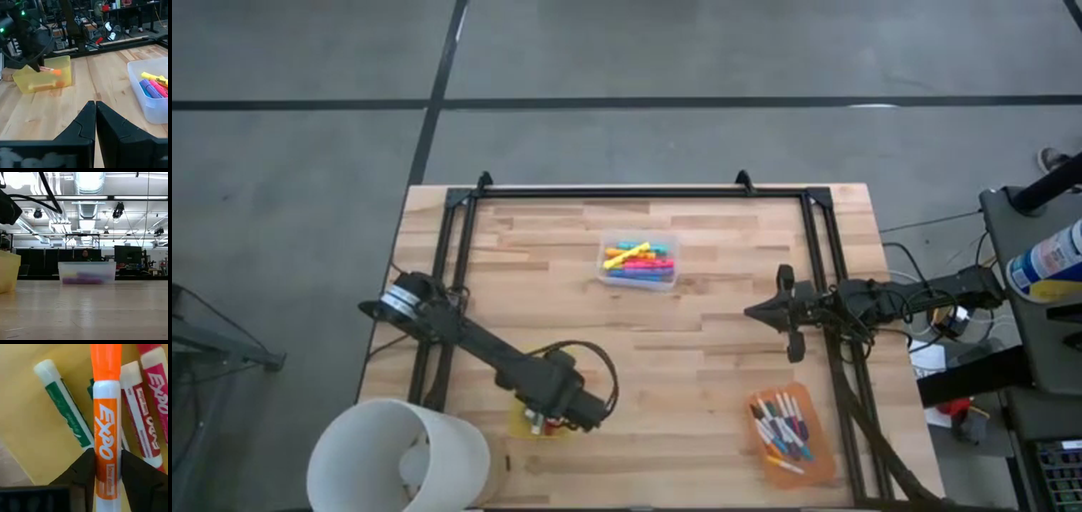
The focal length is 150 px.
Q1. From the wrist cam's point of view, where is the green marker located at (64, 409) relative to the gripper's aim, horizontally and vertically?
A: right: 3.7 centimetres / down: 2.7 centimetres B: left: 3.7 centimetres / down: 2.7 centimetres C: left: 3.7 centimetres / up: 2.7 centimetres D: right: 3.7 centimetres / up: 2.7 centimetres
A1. C: left: 3.7 centimetres / up: 2.7 centimetres

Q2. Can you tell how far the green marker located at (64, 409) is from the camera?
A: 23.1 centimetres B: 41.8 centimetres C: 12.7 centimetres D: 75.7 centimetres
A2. C: 12.7 centimetres

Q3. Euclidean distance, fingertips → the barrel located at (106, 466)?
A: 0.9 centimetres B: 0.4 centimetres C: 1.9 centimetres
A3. C: 1.9 centimetres

